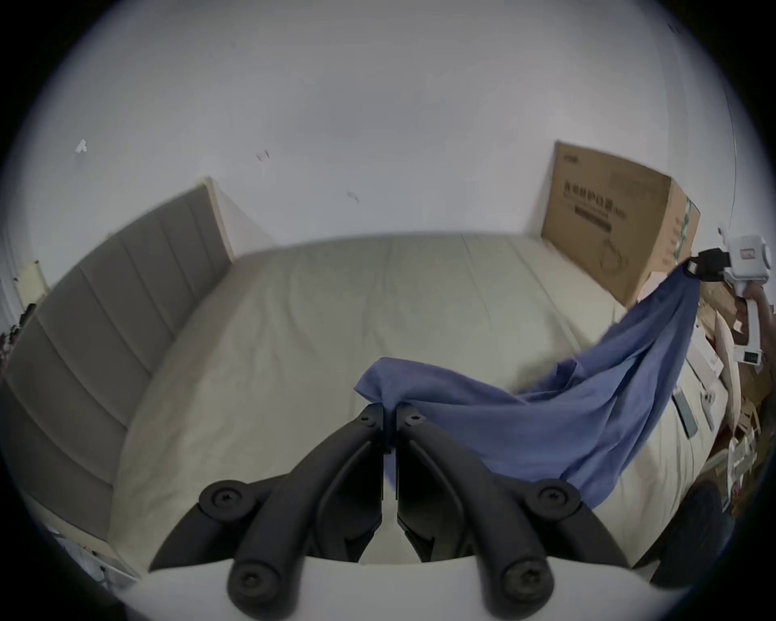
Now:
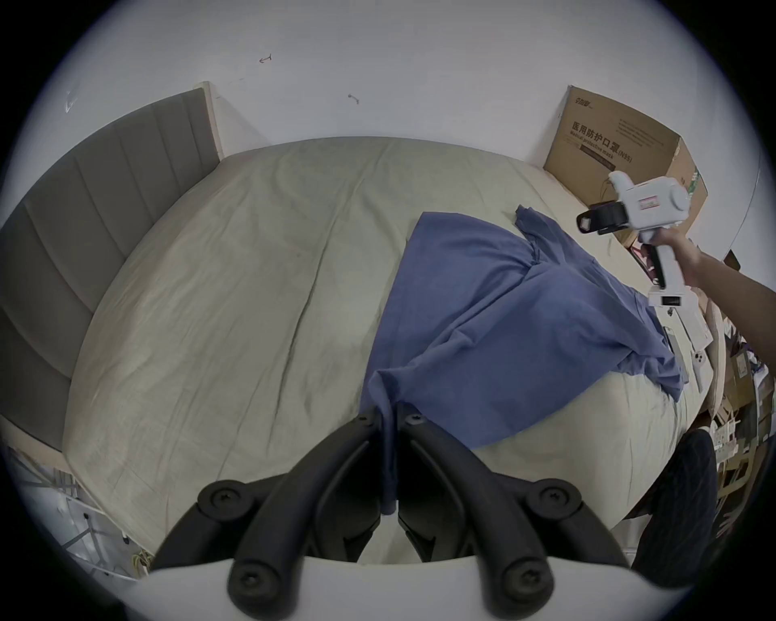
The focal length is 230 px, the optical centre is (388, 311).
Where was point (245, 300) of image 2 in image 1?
[288, 463]
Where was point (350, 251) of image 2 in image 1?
hidden
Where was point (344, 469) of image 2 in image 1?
on the gripper
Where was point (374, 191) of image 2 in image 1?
[388, 325]
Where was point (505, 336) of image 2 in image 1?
hidden
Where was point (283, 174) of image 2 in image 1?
[295, 297]
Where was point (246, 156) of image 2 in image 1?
[255, 261]
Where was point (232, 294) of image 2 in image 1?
[274, 456]
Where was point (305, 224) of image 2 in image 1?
[328, 375]
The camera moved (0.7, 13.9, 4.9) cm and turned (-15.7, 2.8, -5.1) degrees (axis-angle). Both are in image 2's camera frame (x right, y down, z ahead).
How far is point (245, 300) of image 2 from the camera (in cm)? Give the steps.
Match in image 1: (288, 463)
Lens distortion: too large to triangulate
Estimated depth ≈ 25.3 cm
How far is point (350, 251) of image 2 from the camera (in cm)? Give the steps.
Match in image 1: hidden, so can't triangulate
Estimated depth ≈ 31.2 cm
